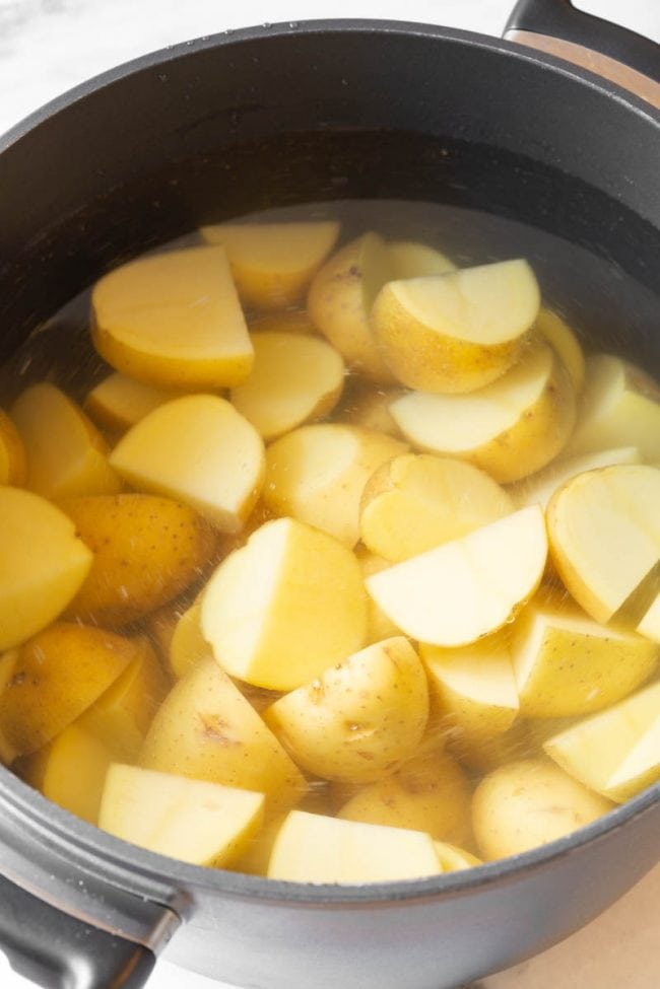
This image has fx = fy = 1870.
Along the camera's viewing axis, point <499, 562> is 50.9 cm out.
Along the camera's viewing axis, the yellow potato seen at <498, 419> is 54.2 cm out.
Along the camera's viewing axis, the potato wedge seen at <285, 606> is 50.3 cm out.
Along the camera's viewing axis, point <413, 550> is 51.4 cm out.
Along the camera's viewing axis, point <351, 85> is 56.3 cm out.
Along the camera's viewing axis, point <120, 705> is 50.6 cm out.
